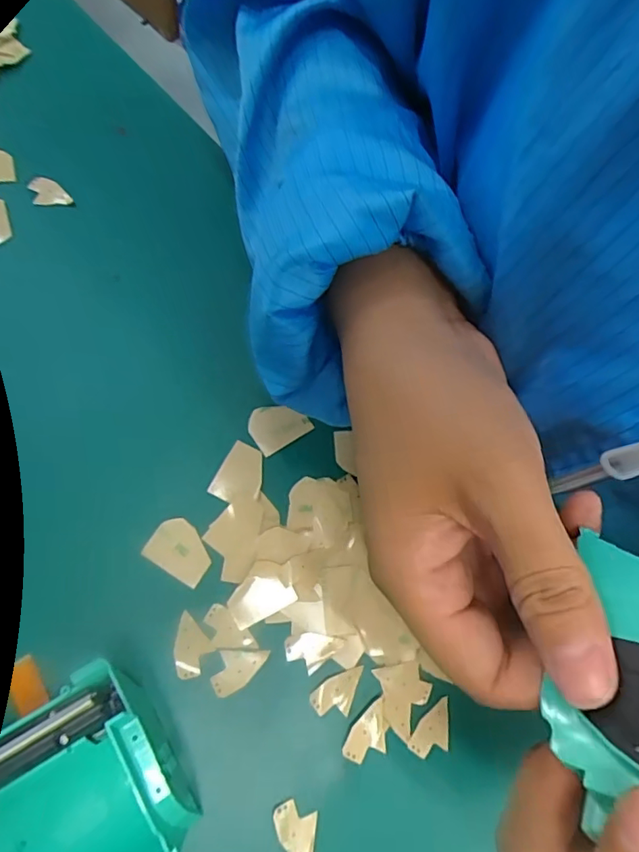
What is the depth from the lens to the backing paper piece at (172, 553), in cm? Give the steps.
Opposite edges: (154, 531), (208, 568)
True size parallel to the image plane ≈ 3.0 cm
Size in pixels = √((208 − 154)² + (568 − 531)²) = 65 px
Focal length ≈ 540 px
Distance = focal length × true size ÷ size in pixels = 540 × 3.0 ÷ 65 = 24.9 cm
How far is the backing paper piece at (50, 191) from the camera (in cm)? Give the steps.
Opposite edges: (33, 200), (73, 200)
True size parallel to the image plane ≈ 2.3 cm
Size in pixels = 73 − 33 = 40 px
Distance = focal length × true size ÷ size in pixels = 540 × 2.3 ÷ 40 = 31.1 cm
